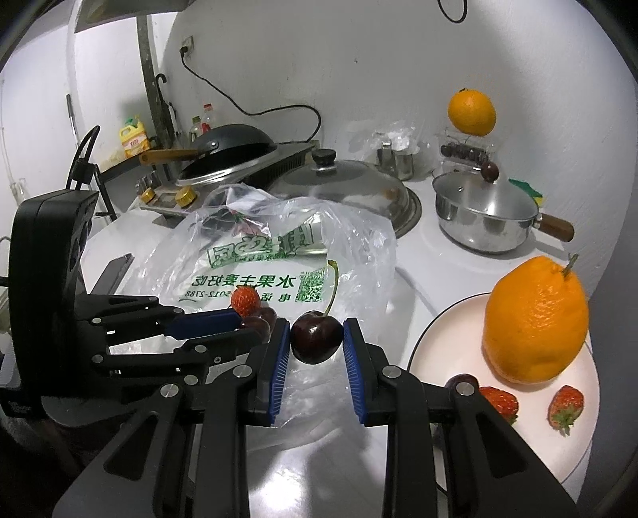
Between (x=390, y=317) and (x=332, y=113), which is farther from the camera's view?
(x=332, y=113)

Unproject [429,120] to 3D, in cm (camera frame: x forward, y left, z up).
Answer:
(47.1, -27.0, 33.4)

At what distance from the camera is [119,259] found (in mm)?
401

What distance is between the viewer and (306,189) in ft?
1.215

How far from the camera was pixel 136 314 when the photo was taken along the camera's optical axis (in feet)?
0.423

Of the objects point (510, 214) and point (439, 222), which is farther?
point (439, 222)

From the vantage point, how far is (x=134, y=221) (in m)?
0.636

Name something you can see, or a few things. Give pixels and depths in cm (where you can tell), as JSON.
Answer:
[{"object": "white worktop", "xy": [419, 255], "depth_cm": 29.4}, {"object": "lidded steel pot", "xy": [485, 215], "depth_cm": 23.6}, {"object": "pan lid", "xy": [343, 187], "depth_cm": 35.6}, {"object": "black wok", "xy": [227, 148], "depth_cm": 54.6}, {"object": "orange", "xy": [534, 319]}, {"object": "plate", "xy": [451, 339], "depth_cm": 17.5}]

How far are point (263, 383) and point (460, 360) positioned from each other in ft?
0.550

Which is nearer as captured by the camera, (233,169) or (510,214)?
(510,214)

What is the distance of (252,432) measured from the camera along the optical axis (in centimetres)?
15.1

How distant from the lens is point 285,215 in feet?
0.852

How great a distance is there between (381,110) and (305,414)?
25.03 inches

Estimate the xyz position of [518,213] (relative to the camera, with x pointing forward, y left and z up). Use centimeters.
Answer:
(25.4, -28.7, 6.8)

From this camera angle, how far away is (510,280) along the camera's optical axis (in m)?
0.133

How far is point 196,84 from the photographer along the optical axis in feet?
2.440

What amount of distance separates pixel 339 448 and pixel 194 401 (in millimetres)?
126

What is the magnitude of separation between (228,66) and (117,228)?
68.8 centimetres
